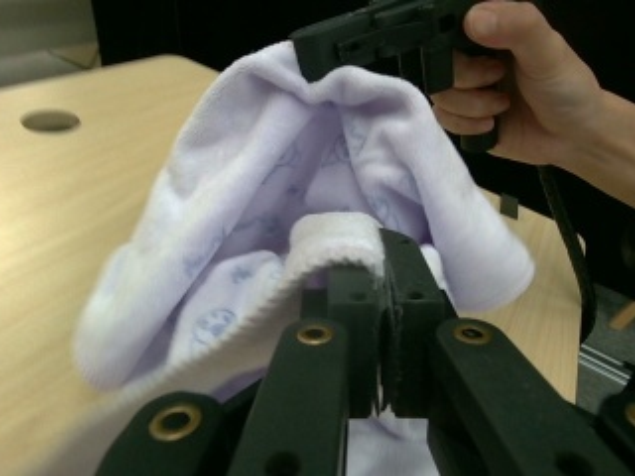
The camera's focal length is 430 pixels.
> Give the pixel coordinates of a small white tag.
Not in view
> Locate any hem with one point.
column 334, row 238
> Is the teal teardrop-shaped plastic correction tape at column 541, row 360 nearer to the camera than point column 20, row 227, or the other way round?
Not visible
